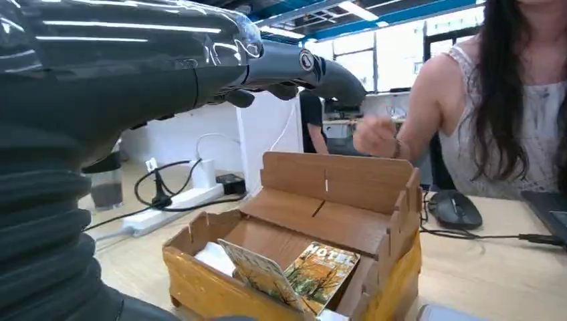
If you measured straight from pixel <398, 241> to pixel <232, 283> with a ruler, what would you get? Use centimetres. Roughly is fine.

13 cm

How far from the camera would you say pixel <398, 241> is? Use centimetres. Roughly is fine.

23 cm

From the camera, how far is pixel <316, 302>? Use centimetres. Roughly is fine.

22 cm

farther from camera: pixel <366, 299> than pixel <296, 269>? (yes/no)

no

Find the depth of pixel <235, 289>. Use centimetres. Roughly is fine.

22 cm

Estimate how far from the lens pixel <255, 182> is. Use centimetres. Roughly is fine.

61 cm

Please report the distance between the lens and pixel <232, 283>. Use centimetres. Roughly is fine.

22 cm

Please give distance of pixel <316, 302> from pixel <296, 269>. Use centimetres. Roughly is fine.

4 cm

